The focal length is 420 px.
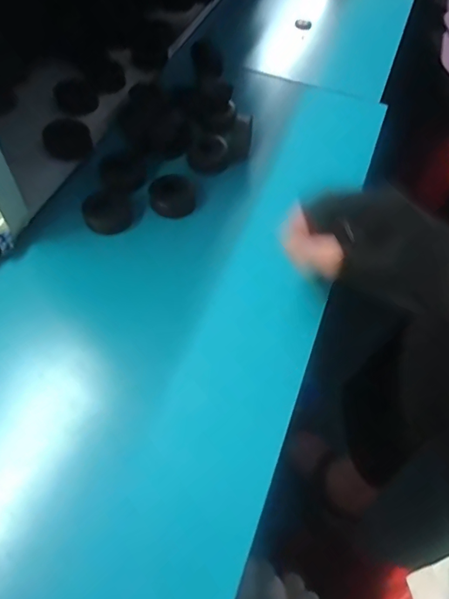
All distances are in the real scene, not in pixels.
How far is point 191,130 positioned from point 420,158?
722 mm

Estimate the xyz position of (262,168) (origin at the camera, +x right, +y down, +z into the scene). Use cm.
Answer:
(3.6, -12.4, 40.0)

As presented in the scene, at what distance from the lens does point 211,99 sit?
41.8cm

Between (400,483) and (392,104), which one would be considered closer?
(400,483)

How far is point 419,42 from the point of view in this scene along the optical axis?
78.8 cm

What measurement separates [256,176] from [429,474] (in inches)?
17.72

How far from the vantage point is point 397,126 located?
0.891m

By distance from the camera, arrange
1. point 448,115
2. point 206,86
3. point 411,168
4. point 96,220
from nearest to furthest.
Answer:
point 96,220
point 206,86
point 448,115
point 411,168

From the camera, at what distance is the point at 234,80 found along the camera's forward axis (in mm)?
434

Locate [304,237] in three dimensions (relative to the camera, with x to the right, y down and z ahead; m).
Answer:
(0.052, -0.040, 0.274)

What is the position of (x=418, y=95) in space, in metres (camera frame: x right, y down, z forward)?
(0.380, -0.399, 0.825)

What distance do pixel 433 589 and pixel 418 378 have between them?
26.9 centimetres

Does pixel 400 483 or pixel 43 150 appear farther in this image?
pixel 400 483

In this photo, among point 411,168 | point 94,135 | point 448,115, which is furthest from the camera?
point 411,168

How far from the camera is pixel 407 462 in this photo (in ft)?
1.852

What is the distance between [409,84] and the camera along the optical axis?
81.9 centimetres

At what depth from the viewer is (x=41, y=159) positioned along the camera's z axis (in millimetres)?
355

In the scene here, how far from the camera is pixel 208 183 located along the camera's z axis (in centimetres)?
38.1

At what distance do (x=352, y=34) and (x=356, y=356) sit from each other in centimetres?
75.0

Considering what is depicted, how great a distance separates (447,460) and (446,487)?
3.3cm

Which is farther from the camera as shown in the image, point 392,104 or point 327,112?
point 392,104

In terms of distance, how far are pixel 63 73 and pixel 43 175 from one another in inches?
5.22

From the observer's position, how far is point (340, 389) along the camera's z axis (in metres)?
0.595
